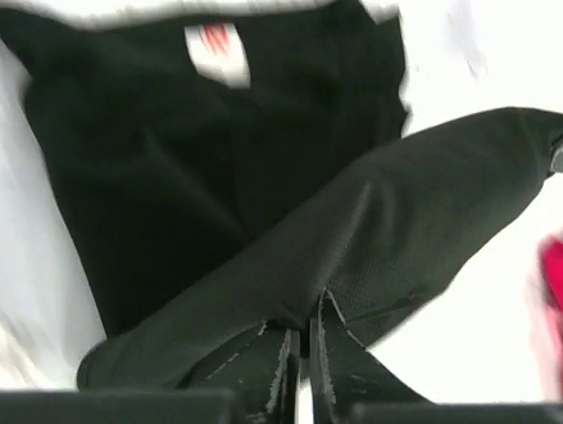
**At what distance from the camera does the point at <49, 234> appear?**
22.0cm

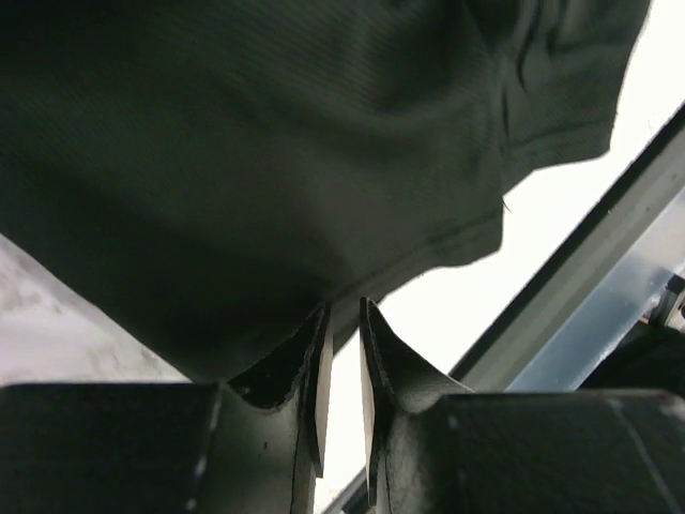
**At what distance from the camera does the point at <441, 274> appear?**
20.9cm

